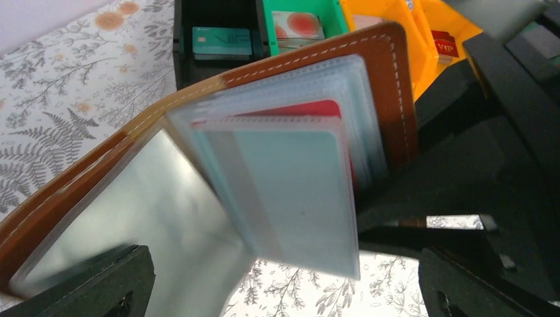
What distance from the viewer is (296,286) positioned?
32.7 cm

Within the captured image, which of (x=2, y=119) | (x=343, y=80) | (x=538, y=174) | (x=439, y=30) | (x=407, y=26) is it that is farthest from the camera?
(x=439, y=30)

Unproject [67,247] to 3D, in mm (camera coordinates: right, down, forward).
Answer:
(-61, 26, 80)

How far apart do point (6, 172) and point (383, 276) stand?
460mm

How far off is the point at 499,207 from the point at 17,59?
547 mm

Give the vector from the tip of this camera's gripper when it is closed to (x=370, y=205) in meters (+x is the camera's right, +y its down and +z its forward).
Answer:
(0.030, -0.017, 0.007)

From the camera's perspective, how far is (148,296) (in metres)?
0.093

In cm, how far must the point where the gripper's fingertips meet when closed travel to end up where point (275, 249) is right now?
5.0

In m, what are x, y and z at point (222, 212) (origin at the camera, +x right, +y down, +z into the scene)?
(-0.027, 0.025, 0.133)

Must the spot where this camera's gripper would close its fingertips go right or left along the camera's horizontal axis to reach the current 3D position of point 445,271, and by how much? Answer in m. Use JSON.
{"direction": "right", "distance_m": 0.044}

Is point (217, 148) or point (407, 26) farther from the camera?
point (407, 26)

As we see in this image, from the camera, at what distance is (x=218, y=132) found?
0.333 ft

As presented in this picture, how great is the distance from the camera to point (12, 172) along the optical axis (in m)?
0.327

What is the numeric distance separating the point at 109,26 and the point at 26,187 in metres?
0.266

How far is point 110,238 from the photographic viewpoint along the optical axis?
0.298ft

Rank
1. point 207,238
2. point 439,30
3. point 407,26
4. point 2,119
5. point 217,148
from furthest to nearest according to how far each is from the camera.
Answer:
point 439,30 > point 407,26 > point 2,119 > point 207,238 > point 217,148

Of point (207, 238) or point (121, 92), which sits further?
point (121, 92)

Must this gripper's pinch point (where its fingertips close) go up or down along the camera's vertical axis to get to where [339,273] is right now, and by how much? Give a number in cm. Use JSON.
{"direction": "down", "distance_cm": 2.0}

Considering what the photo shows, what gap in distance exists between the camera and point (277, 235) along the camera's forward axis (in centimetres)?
13.3

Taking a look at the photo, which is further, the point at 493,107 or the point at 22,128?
the point at 22,128

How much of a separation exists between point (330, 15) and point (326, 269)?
0.421 m

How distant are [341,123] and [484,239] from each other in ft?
0.223

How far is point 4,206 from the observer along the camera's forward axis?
12.23 inches

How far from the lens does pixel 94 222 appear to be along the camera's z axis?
86 mm

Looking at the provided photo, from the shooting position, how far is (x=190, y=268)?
0.121m

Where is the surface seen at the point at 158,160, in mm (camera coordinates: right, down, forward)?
(-45, 1, 104)

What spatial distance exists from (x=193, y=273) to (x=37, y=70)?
43.2 centimetres
